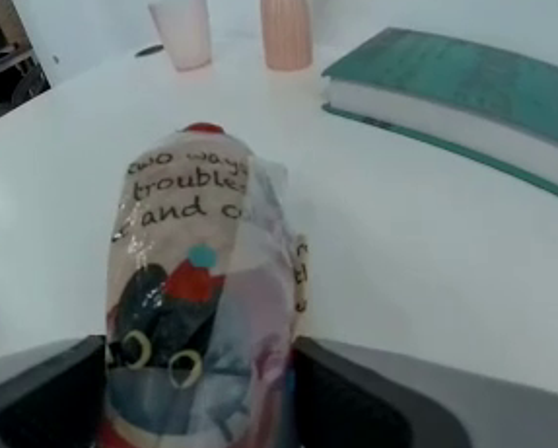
Can you measure the spot at (20, 59) to the point @ (199, 347) (centimeters)? A rough figure will do. Return JSON.

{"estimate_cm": 249}

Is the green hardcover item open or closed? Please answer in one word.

Closed

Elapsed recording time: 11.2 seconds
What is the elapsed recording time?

11.2 seconds

distance camera the spot at (442, 47)
Answer in centimeters. A rough figure will do. Return JSON.

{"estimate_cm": 26}

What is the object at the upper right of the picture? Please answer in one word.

Book

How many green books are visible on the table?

One book

Find the distance between the spot at (175, 260) and the spot at (444, 277). Answer in centimeters. A rough figure will do. Return JSON.

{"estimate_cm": 14}

